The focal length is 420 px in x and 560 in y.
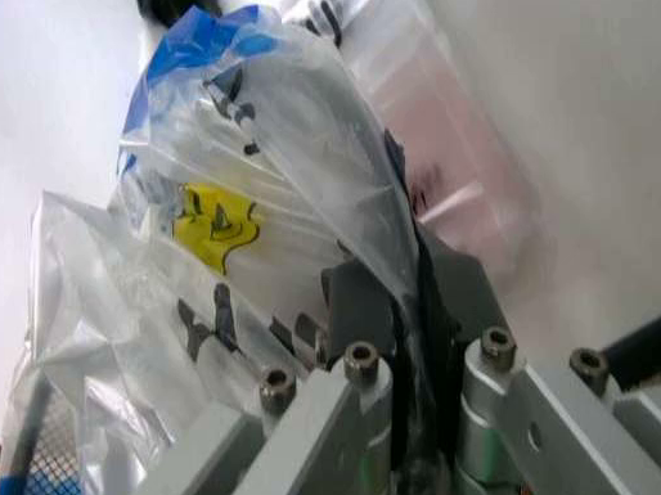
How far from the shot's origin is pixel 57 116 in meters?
0.491

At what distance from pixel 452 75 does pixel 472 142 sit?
1.74 inches

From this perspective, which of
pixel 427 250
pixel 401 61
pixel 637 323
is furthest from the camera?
pixel 637 323

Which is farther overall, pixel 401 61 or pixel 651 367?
pixel 651 367

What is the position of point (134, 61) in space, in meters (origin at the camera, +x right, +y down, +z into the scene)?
(-0.203, -0.145, 0.442)

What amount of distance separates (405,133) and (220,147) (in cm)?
22.3

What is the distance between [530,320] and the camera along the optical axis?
451mm

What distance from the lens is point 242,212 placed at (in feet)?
0.518

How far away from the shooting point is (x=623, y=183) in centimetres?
37.5

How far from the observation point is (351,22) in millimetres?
326

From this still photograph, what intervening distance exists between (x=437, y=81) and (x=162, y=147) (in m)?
0.223

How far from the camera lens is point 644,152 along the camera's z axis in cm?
36.2

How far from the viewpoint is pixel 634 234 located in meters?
0.390

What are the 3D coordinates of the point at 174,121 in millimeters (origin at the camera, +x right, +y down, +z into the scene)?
(-63, -38, 173)

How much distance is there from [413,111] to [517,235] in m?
0.118

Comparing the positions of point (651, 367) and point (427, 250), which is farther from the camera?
point (651, 367)

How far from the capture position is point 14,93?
491 mm

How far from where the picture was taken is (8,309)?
64.2 cm

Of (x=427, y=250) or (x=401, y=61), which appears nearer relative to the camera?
(x=427, y=250)

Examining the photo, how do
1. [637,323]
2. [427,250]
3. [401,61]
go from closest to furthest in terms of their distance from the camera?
[427,250], [401,61], [637,323]

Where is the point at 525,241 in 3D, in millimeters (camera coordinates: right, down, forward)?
(166, -4, 346)

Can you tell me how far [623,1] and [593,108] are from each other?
0.066 m

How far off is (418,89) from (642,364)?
0.342m
